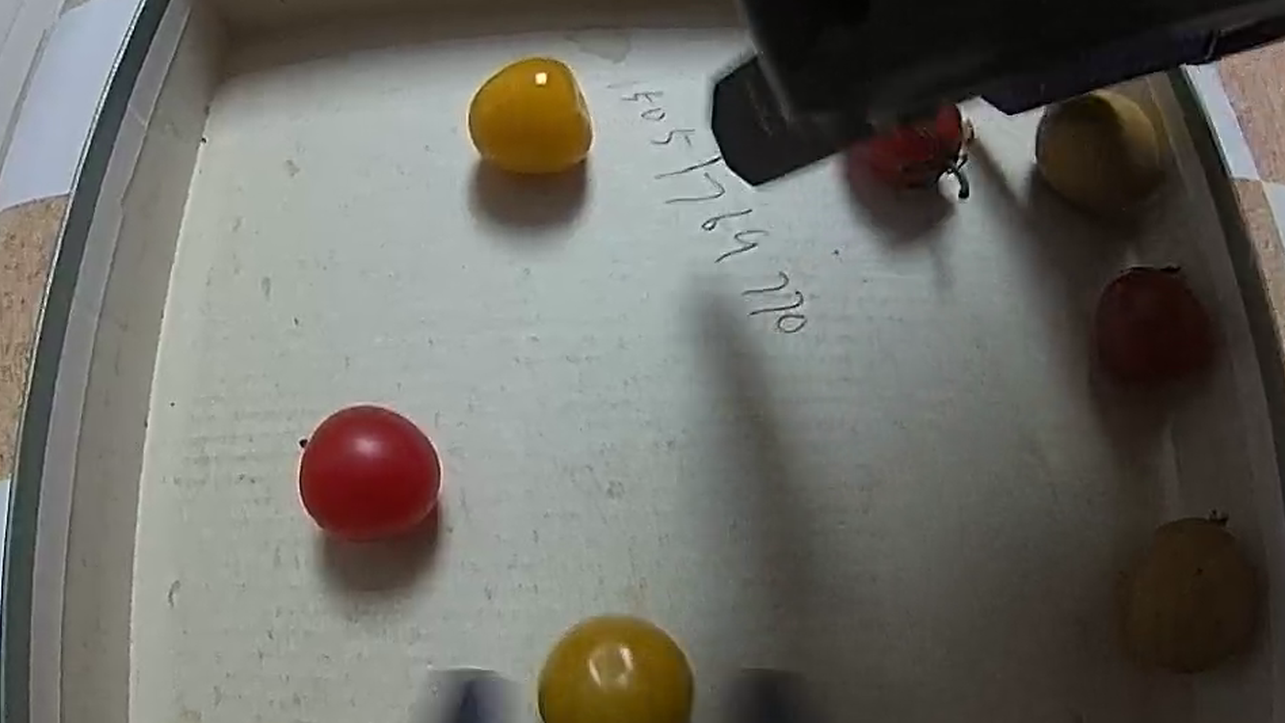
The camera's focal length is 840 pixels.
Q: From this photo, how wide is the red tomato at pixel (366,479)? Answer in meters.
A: 0.022 meters
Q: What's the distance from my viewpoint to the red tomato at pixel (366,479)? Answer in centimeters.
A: 12.0 centimeters
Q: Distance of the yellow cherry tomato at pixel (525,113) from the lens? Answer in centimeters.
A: 13.4 centimeters
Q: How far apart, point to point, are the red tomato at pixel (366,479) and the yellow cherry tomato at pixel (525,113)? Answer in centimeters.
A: 6.8 centimeters
